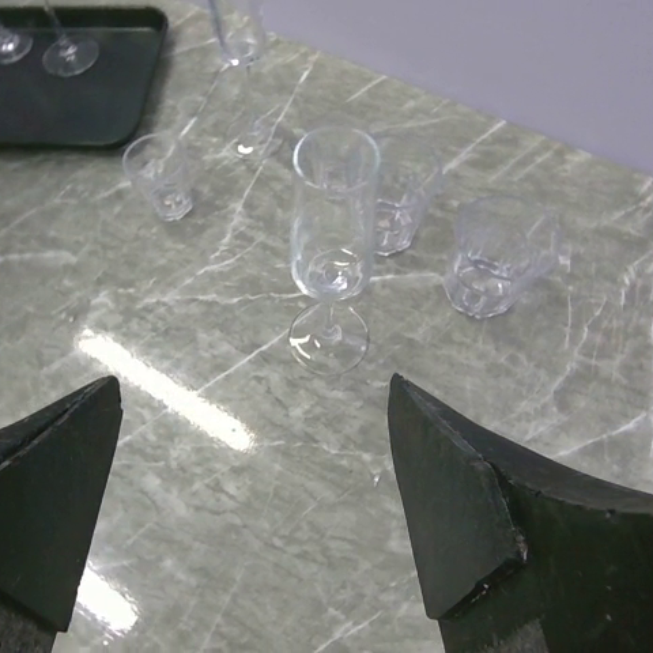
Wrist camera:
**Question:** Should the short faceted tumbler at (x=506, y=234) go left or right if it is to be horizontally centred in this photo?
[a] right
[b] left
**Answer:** b

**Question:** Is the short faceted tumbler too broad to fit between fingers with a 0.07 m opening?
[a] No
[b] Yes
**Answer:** b

